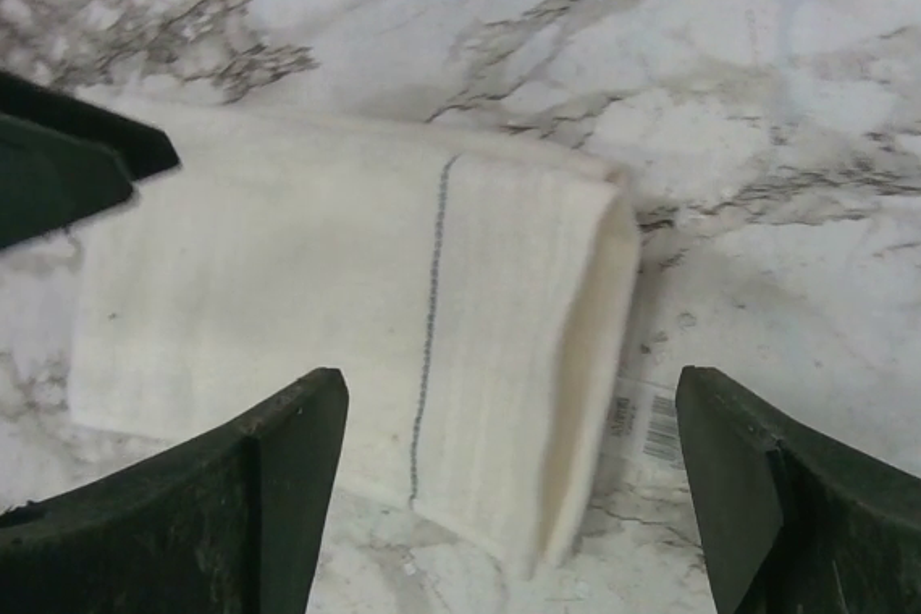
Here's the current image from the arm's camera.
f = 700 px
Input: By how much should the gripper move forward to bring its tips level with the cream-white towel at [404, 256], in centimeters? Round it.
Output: 11 centimeters
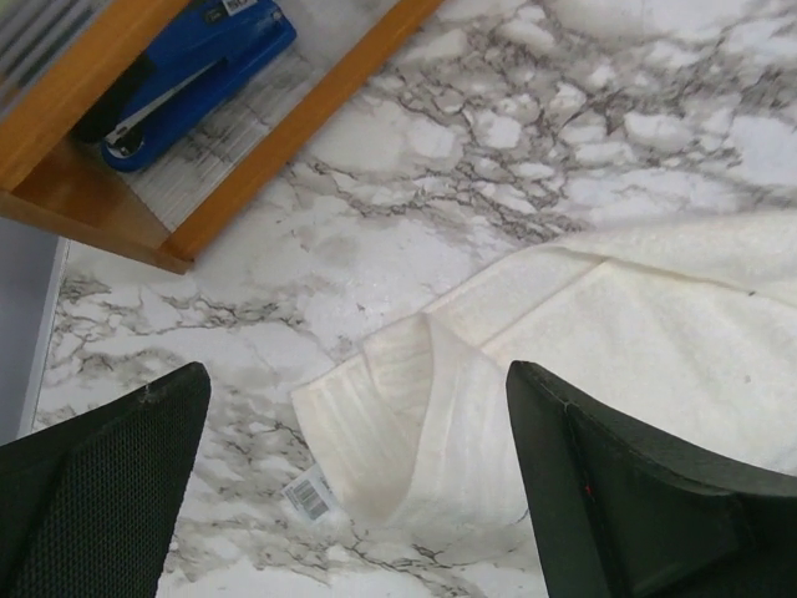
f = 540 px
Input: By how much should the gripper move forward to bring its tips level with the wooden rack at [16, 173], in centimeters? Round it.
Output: 9 centimeters
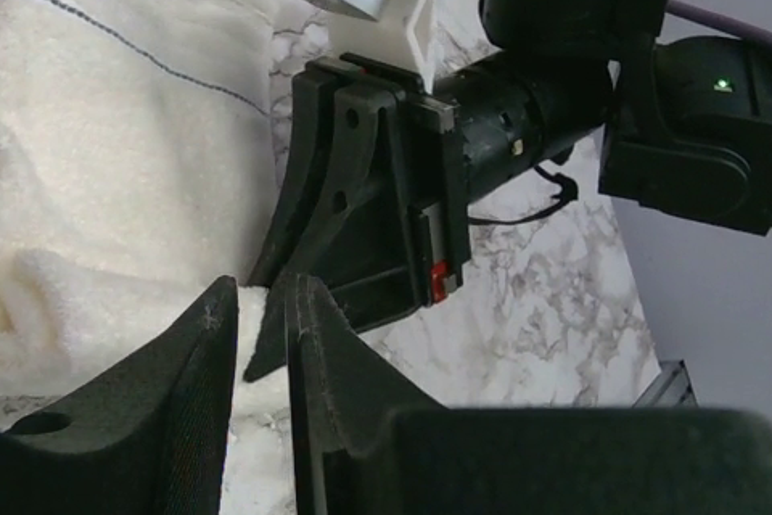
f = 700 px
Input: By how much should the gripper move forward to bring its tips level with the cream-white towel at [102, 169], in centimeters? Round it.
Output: 10 centimeters
